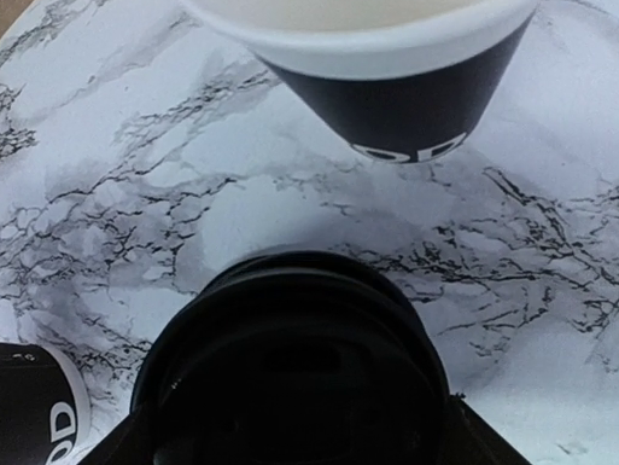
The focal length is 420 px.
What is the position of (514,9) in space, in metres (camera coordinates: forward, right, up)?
(0.049, 0.030, 0.031)

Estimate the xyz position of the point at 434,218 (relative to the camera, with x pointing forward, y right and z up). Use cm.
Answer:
(15.3, 4.8, 0.5)

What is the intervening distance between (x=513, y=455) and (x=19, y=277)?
0.261 meters

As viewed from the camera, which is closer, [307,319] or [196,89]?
[307,319]

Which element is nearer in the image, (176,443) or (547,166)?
(176,443)

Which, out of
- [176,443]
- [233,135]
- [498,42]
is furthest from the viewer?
[233,135]

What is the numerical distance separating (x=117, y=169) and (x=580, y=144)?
21.5 centimetres

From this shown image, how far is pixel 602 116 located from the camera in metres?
0.138

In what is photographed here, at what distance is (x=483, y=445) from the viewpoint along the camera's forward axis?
7.2cm

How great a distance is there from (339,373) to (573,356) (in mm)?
104

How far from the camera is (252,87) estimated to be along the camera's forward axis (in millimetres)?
182

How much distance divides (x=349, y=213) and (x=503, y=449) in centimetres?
10.8

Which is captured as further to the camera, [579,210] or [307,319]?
[579,210]

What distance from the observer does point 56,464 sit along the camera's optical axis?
188mm

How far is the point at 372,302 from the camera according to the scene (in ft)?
0.334

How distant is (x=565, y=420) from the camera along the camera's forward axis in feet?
0.423

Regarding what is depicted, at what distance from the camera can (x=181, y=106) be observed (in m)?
0.191

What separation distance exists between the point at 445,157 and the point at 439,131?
0.050 metres

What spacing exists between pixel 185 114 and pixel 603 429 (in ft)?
0.760

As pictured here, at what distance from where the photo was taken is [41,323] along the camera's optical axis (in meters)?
0.202

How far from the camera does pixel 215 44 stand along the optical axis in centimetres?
19.2

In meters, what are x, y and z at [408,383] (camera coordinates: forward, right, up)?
(0.091, 0.023, -0.035)

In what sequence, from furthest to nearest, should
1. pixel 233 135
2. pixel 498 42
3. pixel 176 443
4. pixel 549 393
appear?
pixel 233 135 → pixel 549 393 → pixel 176 443 → pixel 498 42
